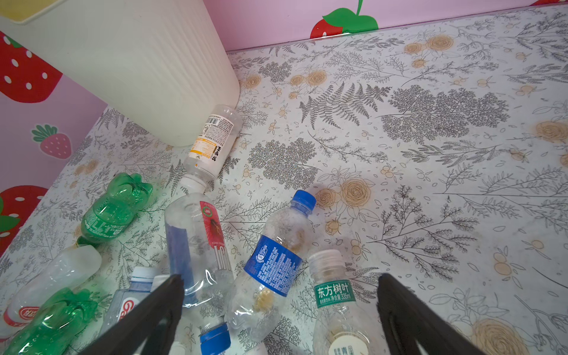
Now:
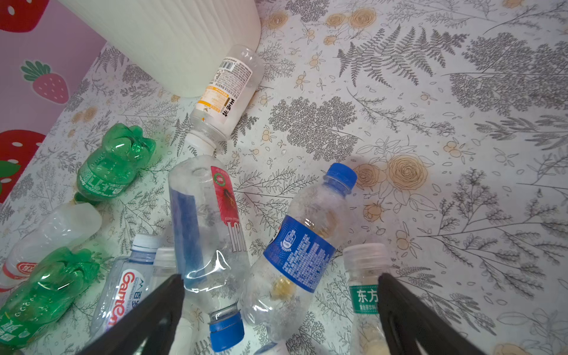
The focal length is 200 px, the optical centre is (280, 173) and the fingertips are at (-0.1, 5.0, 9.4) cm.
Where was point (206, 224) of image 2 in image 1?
[197, 253]
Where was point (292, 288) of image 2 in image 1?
[270, 299]
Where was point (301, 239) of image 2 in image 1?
[271, 251]
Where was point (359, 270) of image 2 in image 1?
[319, 273]
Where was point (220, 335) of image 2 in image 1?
[209, 344]
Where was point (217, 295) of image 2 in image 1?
[207, 316]
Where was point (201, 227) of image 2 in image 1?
[192, 256]
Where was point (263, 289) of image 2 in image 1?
[245, 298]
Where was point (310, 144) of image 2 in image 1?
[282, 177]
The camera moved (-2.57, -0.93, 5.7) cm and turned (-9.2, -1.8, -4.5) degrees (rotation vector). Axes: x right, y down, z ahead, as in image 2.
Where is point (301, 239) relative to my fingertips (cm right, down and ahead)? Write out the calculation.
Same point in image 1: (271, 251)
Lens distortion: small
Corrected for the turn = (271, 251) rotated by (9.2, 1.8, 4.5) degrees = (273, 215)
Disparity in x = 273 - 301 = -28 px
Pixels from centre = 273 - 280 = -7 px
Depth = (focal length * move right - pixels from centre * move ahead) / disparity = (200 * (-2.57) - (-7) * 5.7) / (-28) = (-514 - (-39.9)) / (-28) = -474.1 / (-28) = 16.9 cm
Right of the camera ≈ 1.7 cm
Down from the camera ≈ 5.3 cm
Offset = (right, down, depth) - fingertips = (1.7, 5.3, 16.9) - (-0.1, 5.0, 9.4) = (1.8, 0.3, 7.5) cm
Would the fingertips close on that exact spot? no
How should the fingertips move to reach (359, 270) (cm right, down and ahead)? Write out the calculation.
Same point in image 1: (319, 273)
Lens distortion: small
Corrected for the turn = (319, 273) rotated by (9.2, 1.8, 4.5) degrees = (317, 239)
Disparity in x = 317 - 359 = -42 px
Pixels from centre = 317 - 280 = 37 px
Depth = (focal length * move right - pixels from centre * move ahead) / disparity = (200 * (-2.57) - 37 * 5.7) / (-42) = (-514 - 210.9) / (-42) = -724.9 / (-42) = 17.3 cm
Right of the camera ≈ 6.8 cm
Down from the camera ≈ 8.0 cm
Offset = (right, down, depth) - fingertips = (6.8, 8.0, 17.3) - (-0.1, 5.0, 9.4) = (6.9, 3.0, 7.9) cm
Would the fingertips close on that exact spot? no
